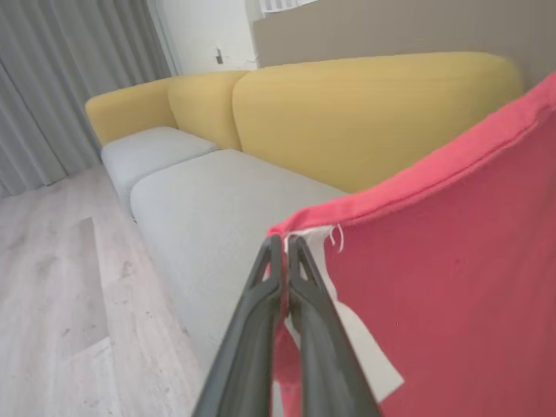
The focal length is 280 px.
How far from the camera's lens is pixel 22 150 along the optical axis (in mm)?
2712

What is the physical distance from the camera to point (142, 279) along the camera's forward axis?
1250mm

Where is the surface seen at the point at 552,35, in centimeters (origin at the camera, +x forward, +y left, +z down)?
(60.9, -62.2, -39.6)

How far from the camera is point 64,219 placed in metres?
2.013

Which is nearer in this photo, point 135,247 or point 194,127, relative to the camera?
point 135,247

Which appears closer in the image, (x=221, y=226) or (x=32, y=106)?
(x=221, y=226)

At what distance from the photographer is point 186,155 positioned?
1.481 m

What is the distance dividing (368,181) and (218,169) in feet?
2.054

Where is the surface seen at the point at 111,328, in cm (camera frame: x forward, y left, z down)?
(102.9, 61.8, 44.7)

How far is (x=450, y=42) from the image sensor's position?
0.798m

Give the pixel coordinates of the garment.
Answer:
(491,278)

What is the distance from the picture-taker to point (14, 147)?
8.771 feet

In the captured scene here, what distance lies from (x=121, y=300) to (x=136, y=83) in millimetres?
2728

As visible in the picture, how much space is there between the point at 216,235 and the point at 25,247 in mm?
1743

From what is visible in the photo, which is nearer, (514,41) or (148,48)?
(514,41)

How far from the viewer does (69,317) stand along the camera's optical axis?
3.669 ft

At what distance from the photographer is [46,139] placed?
2812 millimetres

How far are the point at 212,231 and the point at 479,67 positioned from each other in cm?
72.9
